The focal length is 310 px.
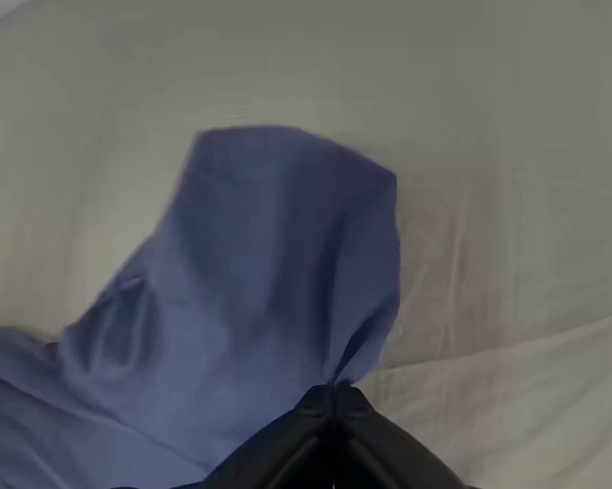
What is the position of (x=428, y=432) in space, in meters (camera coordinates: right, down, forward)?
(0.057, 0.090, 0.120)

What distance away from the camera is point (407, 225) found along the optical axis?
0.147 metres

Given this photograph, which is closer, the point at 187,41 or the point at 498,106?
the point at 498,106

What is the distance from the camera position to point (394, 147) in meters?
0.159

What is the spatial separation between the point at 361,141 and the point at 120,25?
300 millimetres

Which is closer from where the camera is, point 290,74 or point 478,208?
point 478,208

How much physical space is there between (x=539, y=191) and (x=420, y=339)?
0.373 feet

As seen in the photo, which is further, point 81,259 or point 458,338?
point 81,259

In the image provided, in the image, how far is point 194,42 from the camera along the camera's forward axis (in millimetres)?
204

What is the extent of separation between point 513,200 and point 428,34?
5.67 inches

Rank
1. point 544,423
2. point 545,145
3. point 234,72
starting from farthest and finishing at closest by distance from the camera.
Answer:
point 234,72 → point 545,145 → point 544,423

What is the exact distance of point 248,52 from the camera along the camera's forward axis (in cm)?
19.2

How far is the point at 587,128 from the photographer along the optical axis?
15.1 cm

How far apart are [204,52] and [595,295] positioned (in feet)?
1.027

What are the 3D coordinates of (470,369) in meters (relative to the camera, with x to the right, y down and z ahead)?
(0.078, 0.061, 0.125)

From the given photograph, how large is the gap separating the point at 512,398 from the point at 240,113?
0.221m

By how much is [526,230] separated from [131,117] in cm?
26.3

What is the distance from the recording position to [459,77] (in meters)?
0.170

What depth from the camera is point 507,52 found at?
176 mm

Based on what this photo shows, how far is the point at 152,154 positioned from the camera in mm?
175

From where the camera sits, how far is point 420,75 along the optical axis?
0.172m

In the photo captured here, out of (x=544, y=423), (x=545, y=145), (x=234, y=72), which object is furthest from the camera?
(x=234, y=72)

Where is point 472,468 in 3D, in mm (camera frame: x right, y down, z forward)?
(81, 113, 111)
